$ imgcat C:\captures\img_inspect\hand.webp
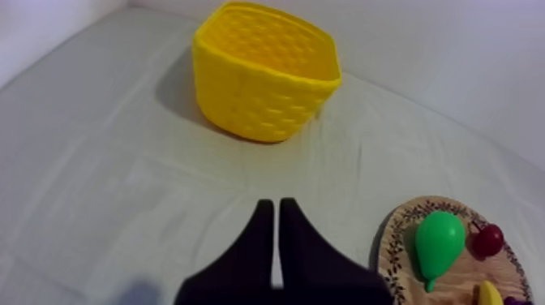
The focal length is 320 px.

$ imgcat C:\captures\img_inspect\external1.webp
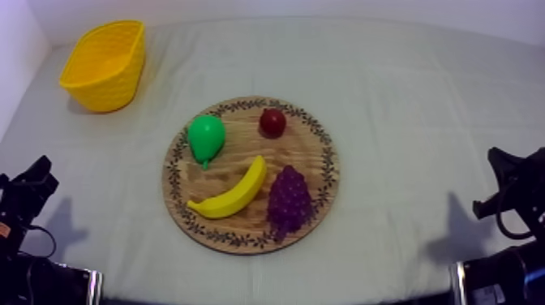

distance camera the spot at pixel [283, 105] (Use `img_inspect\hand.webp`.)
0.374 meters
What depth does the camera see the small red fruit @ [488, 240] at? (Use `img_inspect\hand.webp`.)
0.361 meters
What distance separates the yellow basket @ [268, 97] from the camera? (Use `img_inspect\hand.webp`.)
0.363 meters
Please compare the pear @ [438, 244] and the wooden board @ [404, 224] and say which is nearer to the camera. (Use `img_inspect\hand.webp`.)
the pear
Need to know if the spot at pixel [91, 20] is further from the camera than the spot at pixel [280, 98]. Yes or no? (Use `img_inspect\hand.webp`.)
yes
